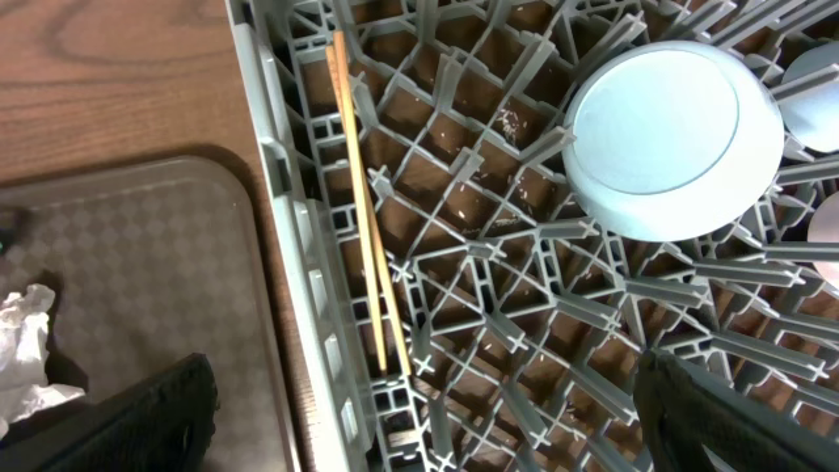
Operator: What's the camera's distance to the white tissue @ x=28, y=397? In cm, please.
Robot: 30.2
Operator: Relative to the hand, does the white tissue @ x=28, y=397 fall on the left or right?
Robot: left
Operator: What's the gripper-frame vertical offset between the gripper's line and the white tissue @ x=28, y=397? In cm, please. Count up as positive.
Robot: -16.1
